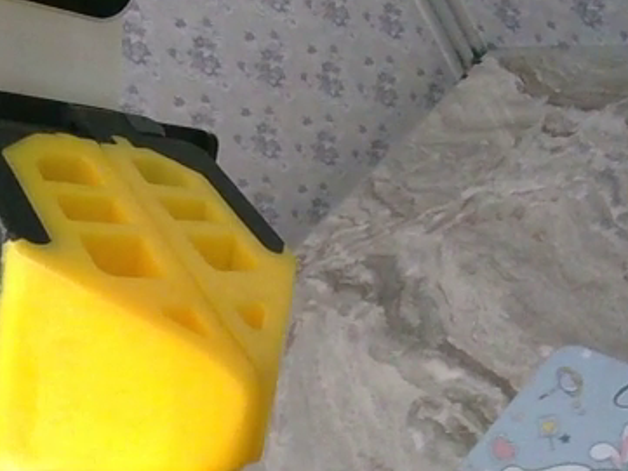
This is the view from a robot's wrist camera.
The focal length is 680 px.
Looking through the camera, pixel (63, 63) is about 137 millimetres away.
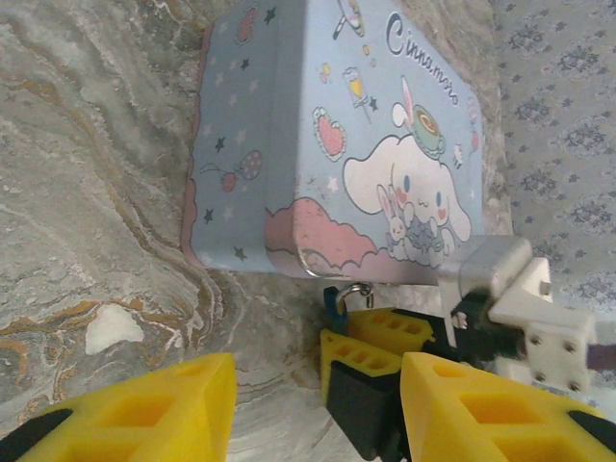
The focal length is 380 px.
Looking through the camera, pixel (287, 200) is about 124 millimetres away.
